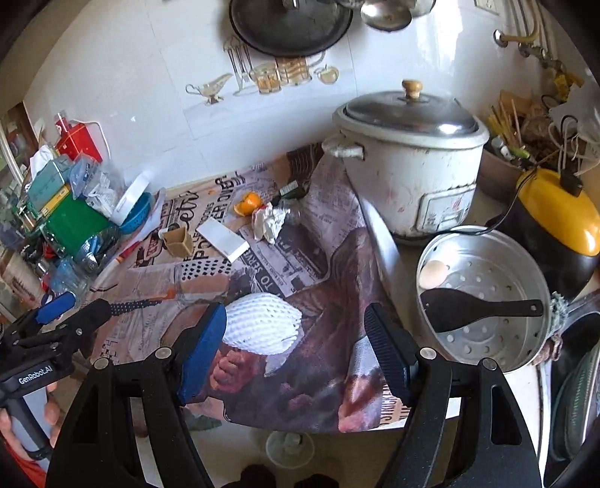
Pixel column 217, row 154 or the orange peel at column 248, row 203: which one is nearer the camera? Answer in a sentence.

The orange peel at column 248, row 203 is nearer.

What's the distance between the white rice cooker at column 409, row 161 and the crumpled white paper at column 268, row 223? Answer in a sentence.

That's roughly 24.2 centimeters.

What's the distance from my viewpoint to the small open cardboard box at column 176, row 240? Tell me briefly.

Around 48.6 centimeters.

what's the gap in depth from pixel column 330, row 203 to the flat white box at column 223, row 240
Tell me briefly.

By about 7.4 centimeters.

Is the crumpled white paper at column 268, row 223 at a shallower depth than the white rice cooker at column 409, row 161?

nope

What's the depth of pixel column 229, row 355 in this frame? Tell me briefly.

Estimated at 30.3 centimeters.

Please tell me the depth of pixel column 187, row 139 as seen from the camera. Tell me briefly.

About 53.8 centimeters from the camera.

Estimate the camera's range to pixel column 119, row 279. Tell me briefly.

Close to 48.0 centimeters.

